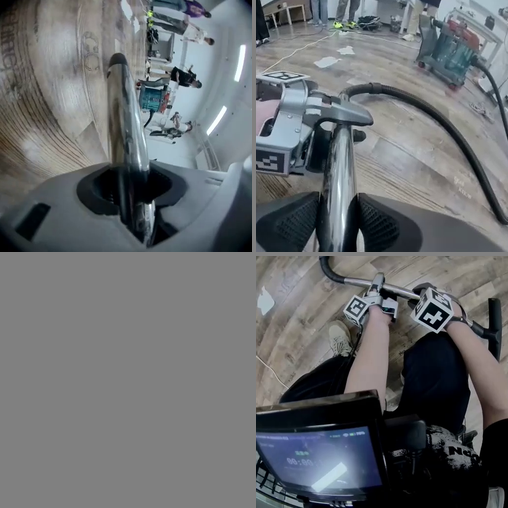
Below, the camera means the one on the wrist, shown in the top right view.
Prompt: Seen from the camera, which is farther off, the surface at column 383, row 141 or the surface at column 274, row 179?
Response: the surface at column 383, row 141

Prompt: Identify the one closer to the camera: the surface at column 416, row 74 or the surface at column 366, row 148.
Response: the surface at column 366, row 148

Prompt: Checking: how far is the surface at column 429, row 184 from my camera right now?
Response: 35.6 centimeters

Prompt: Distance from camera: which is greater, the surface at column 437, row 179 or the surface at column 361, row 120?
Response: the surface at column 437, row 179

